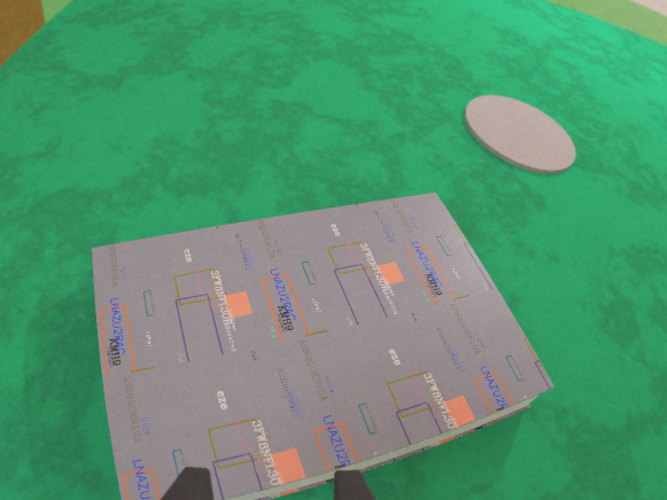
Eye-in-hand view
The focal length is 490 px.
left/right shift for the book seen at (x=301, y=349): right: 0.7 cm
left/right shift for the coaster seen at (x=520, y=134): right: 18.4 cm
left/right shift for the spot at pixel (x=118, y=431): left: 6.3 cm
